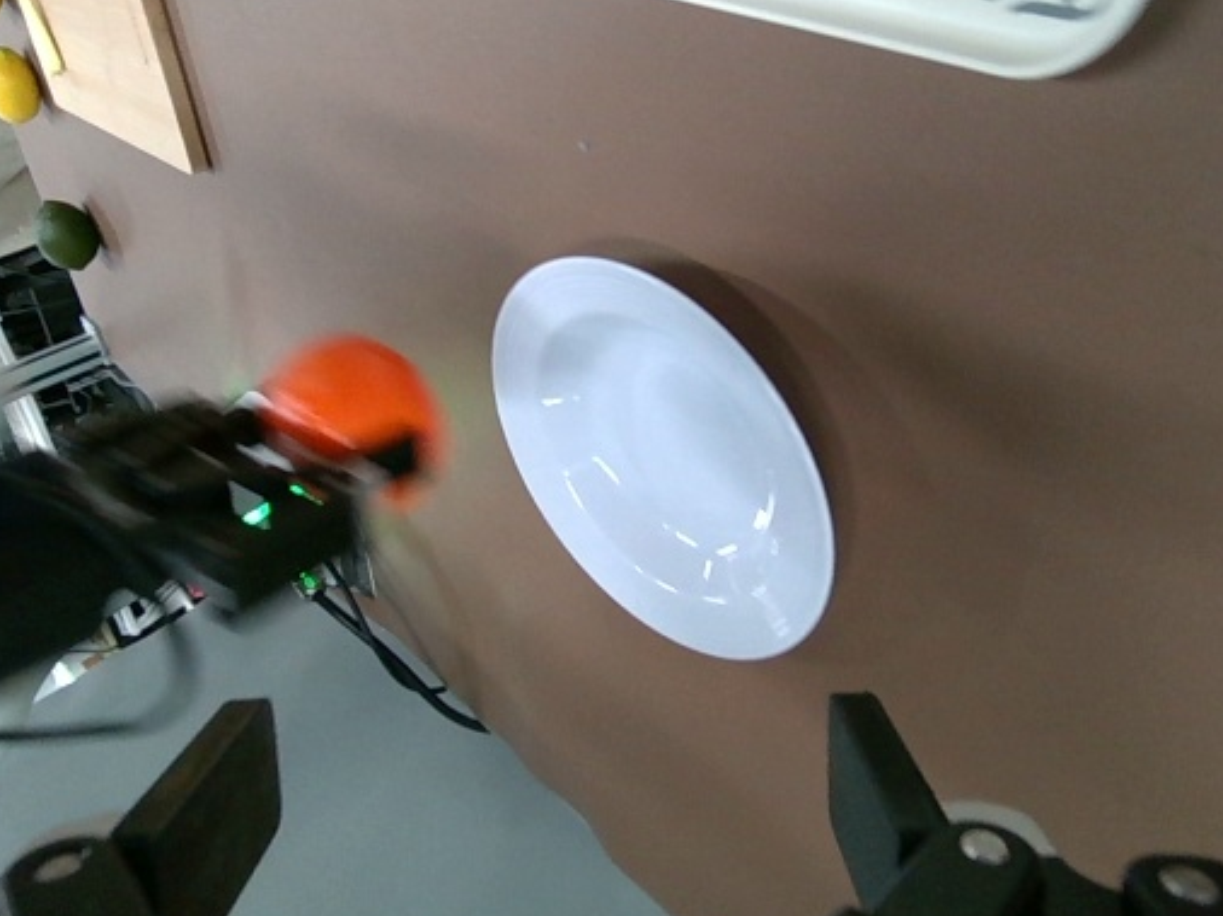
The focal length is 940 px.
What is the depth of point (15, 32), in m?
1.017
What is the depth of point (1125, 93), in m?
0.271
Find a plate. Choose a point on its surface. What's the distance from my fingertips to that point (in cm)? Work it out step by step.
Where the fingertips would meet: pixel (555, 709), depth: about 16.4 cm
Plate: pixel (663, 455), depth: about 48.6 cm
Ahead = object depth - fingertip depth = 48.6 - 16.4 = 32.2 cm
Right of the fingertips: about 3.5 cm
Down from the fingertips: about -1.5 cm
Total distance = sqrt(ahead^2 + right^2 + down^2) = sqrt(32.2^2 + 3.5^2 + (-1.5)^2) = 32.4 cm
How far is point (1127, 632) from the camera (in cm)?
34.3
